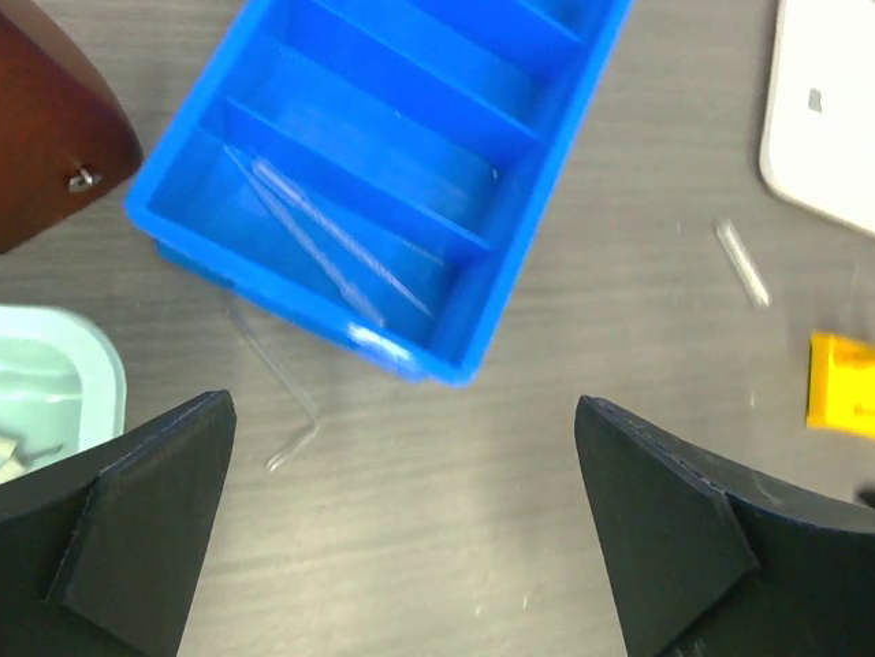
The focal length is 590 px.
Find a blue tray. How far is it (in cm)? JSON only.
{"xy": [406, 103], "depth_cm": 40.3}
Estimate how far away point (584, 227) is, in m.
0.454
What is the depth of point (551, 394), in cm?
42.9
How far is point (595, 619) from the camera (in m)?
0.419
